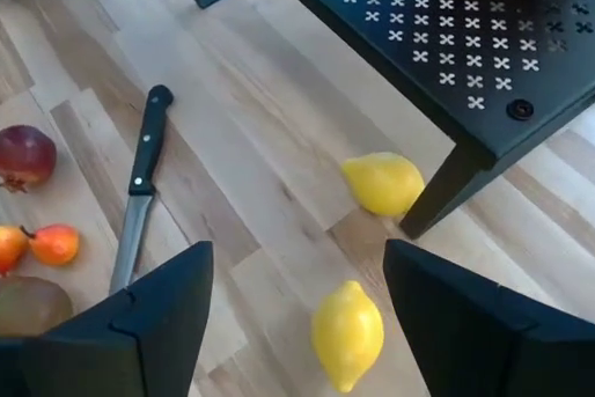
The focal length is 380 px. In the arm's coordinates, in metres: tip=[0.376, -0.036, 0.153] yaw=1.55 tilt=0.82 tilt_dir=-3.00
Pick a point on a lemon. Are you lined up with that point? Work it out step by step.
Lemon: at (347, 335)
Spot straight below the gripper: (326, 314)
Gap right in the image: about 0.011 m
Gap up in the image: about -0.012 m
Image right, in the arm's axes = (cos(yaw), sin(yaw)) = (cos(1.55), sin(1.55)) = (0.021, 1.000)
Image up, in the arm's axes = (-sin(yaw), cos(yaw)) = (-1.000, 0.021)
Move = gap right * image right + gap up * image up = 0.011 * (0.021, 1.000) + (-0.012) * (-1.000, 0.021) = (0.012, 0.011) m
Goal = tip + move = (0.376, -0.036) + (0.012, 0.011) = (0.388, -0.025) m
Distance to move = sqrt(0.012^2 + 0.011^2) = 0.016 m
Lined up (within 0.02 m)? 0.016 < 0.02, so yes
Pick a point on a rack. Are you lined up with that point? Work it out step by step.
Rack: at (472, 50)
Spot straight below the gripper: (326, 314)
Gap right in the image: about 0.074 m
Gap up in the image: about 0.098 m
Image right, in the arm's axes = (cos(yaw), sin(yaw)) = (cos(1.55), sin(1.55)) = (0.021, 1.000)
Image up, in the arm's axes = (-sin(yaw), cos(yaw)) = (-1.000, 0.021)
Move = gap right * image right + gap up * image up = 0.074 * (0.021, 1.000) + 0.098 * (-1.000, 0.021) = (-0.096, 0.076) m
Goal = tip + move = (0.376, -0.036) + (-0.096, 0.076) = (0.280, 0.040) m
Distance to move = sqrt((-0.096)^2 + 0.076^2) = 0.122 m
Lined up (within 0.02 m)? 0.122 >= 0.02, so no
